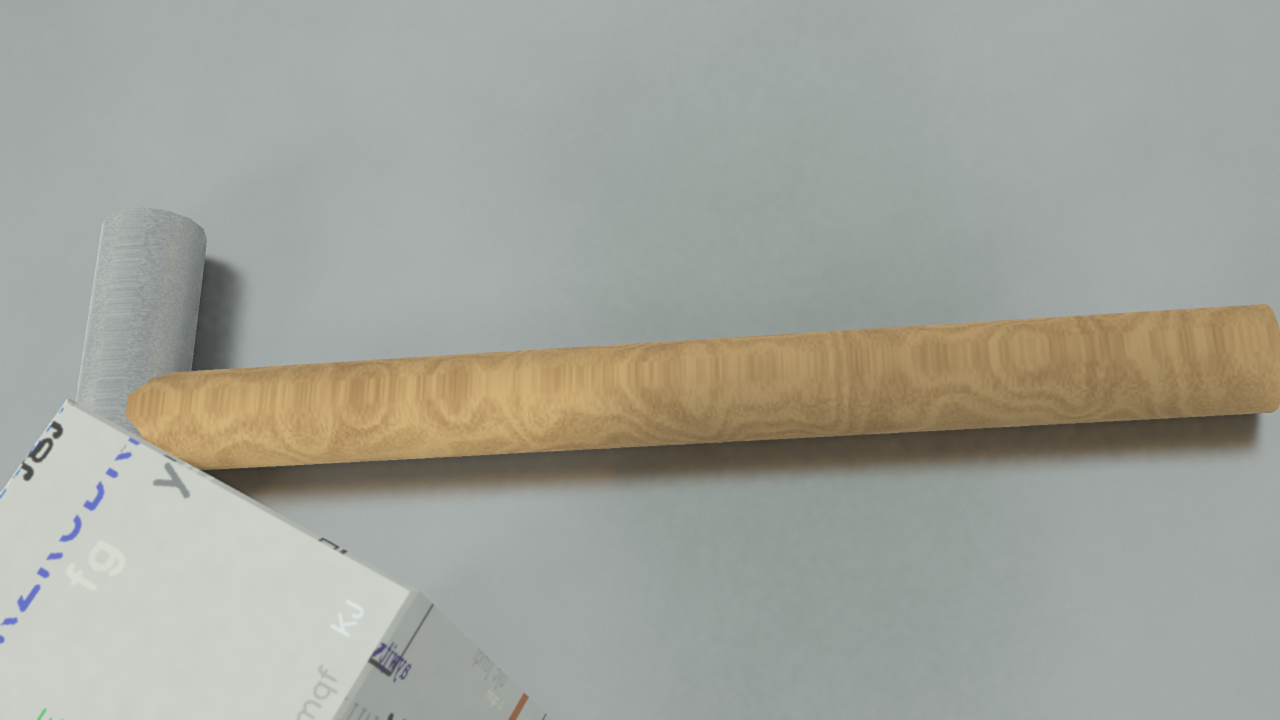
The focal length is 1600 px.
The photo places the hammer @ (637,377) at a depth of 37.6 centimeters.
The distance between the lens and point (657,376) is 37.5 centimeters.
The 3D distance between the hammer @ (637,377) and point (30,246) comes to 18.7 centimeters.
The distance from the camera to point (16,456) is 42.1 centimeters.
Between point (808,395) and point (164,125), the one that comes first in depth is point (808,395).
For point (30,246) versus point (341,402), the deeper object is point (30,246).
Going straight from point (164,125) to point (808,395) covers 20.9 centimeters.
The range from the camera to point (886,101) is 42.4 centimeters.
